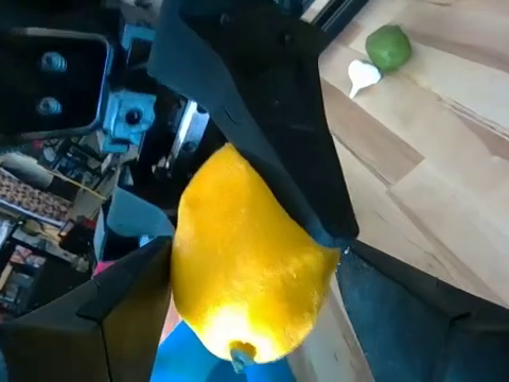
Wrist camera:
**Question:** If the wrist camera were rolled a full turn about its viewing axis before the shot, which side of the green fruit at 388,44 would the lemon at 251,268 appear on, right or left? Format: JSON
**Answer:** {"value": "left"}

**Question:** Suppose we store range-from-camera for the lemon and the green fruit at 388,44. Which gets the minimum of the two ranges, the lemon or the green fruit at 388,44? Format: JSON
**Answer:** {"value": "the lemon"}

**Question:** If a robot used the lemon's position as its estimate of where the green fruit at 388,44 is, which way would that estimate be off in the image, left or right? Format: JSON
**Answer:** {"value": "left"}

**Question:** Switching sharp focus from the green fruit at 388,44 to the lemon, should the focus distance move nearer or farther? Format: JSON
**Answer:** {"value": "nearer"}

